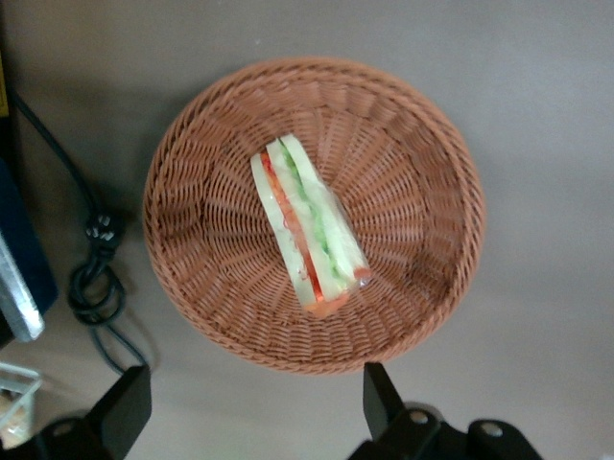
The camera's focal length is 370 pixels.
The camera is 350 millimeters above the tabletop.
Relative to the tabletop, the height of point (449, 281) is 52 millimeters.
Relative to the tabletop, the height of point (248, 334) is 41 millimeters.
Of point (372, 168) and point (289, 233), point (372, 168) is lower.
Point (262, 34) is 0 millimeters above the tabletop.
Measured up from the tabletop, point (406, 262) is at 16 millimeters.
